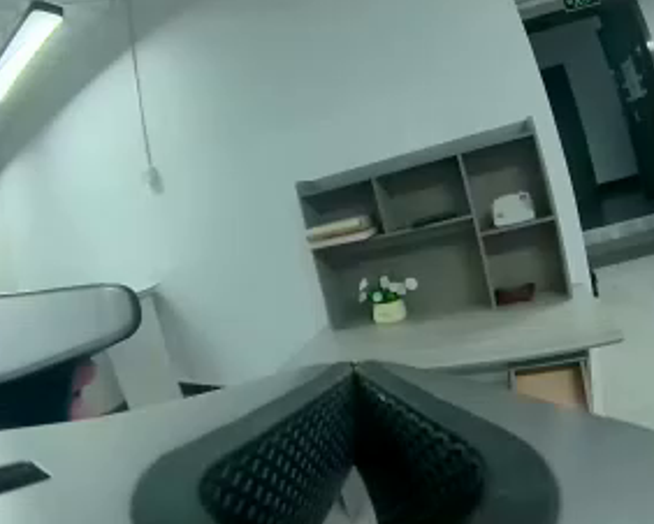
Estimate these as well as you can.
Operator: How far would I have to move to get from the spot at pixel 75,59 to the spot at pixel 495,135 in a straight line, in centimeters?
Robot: They're about 284.9 cm apart.
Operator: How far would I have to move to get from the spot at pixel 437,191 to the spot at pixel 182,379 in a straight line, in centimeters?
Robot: They're about 183.3 cm apart.
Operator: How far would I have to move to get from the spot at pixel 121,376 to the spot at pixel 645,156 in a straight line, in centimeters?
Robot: They're about 511.6 cm apart.
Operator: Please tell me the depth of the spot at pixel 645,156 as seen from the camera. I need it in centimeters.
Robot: About 293.2 cm from the camera.
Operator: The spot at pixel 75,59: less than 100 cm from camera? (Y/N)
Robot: N
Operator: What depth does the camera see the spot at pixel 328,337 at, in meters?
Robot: I'd estimate 1.349 m.
